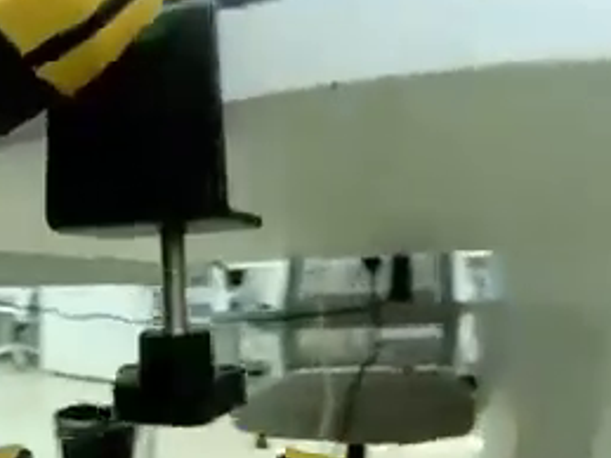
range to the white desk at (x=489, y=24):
10 cm
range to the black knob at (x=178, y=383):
12 cm
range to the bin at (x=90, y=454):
122 cm
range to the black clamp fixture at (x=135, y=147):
11 cm
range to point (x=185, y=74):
11 cm
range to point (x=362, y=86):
11 cm
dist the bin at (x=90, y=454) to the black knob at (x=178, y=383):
136 cm
